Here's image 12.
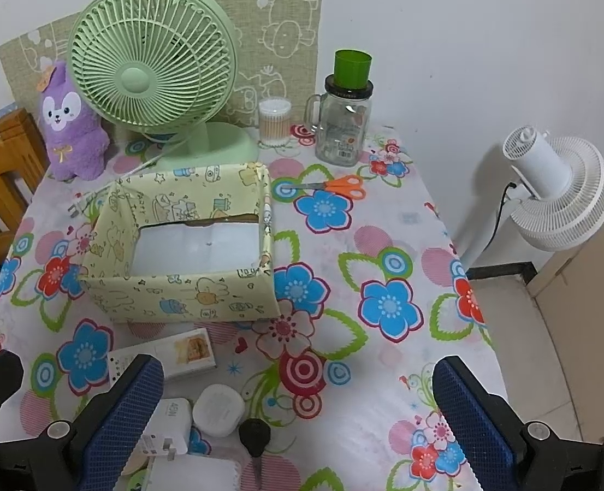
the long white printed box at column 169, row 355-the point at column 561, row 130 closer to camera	the long white printed box at column 169, row 355
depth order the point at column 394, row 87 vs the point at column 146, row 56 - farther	the point at column 394, row 87
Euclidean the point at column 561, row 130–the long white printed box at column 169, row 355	1023 millimetres
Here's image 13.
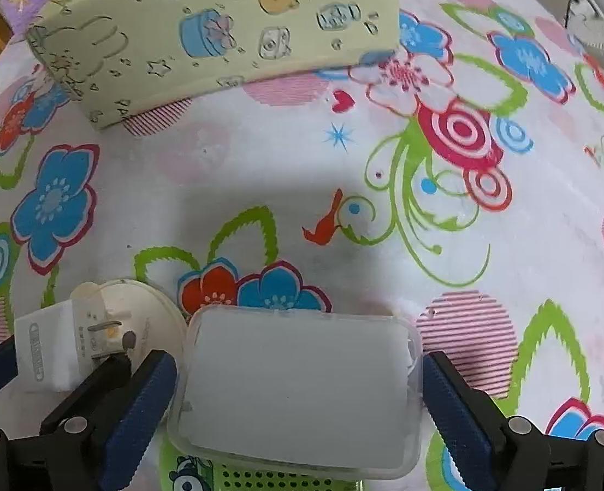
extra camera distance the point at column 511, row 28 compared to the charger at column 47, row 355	106 millimetres
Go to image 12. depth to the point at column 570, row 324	1015 millimetres
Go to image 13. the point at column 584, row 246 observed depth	146 millimetres
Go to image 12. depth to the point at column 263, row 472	268 millimetres
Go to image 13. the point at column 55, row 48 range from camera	121 millimetres
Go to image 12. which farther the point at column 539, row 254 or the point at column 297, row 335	the point at column 539, row 254
